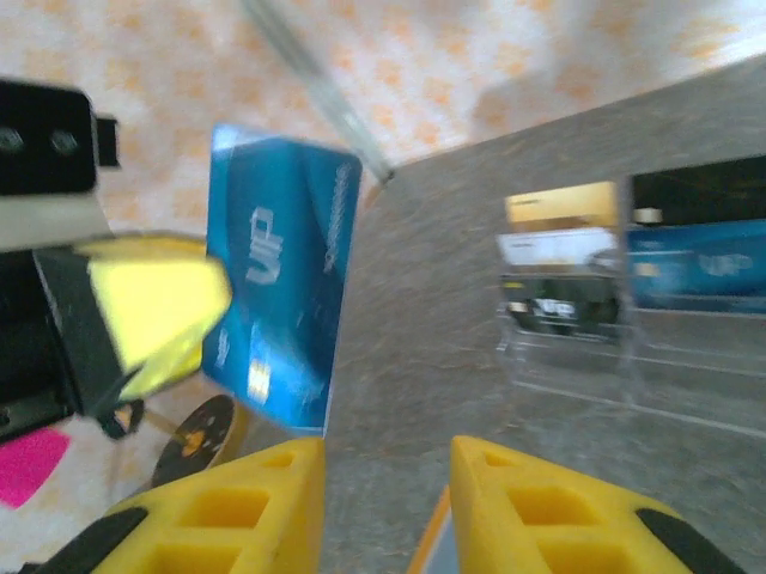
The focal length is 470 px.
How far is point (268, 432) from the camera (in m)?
0.562
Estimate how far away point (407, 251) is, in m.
0.659
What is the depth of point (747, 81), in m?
0.473
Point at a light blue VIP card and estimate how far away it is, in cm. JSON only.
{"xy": [283, 194], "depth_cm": 12.7}
